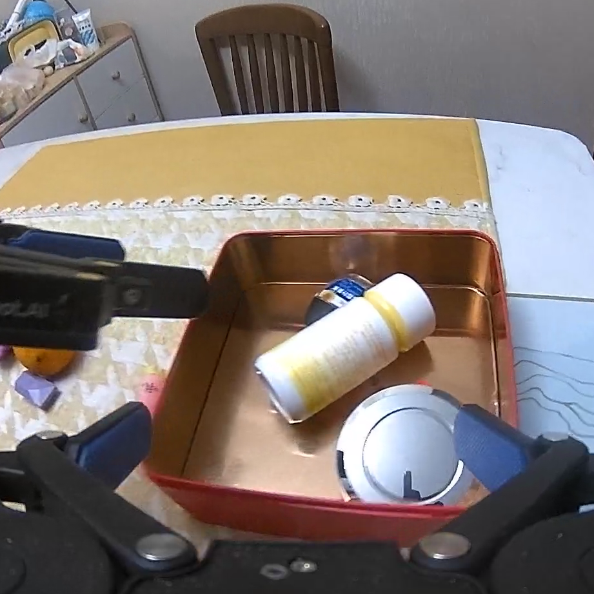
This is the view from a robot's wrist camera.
Q1. Horizontal direction for moving the white cap @ (x=398, y=291) to the purple block @ (x=37, y=390)? (left/right)
A1. Left

Q2. Compared with the white bottle @ (x=352, y=344), is the purple block @ (x=37, y=390) on the right or the left in the picture?
A2. Left

Q3. From the white cap @ (x=398, y=291), which vertical direction in the image leads to the purple block @ (x=37, y=390)? Say up or down.
A3. Down

Q4. Is the white bottle @ (x=352, y=344) too wide to fit in the gripper, which opens to 60 mm?
A4. No

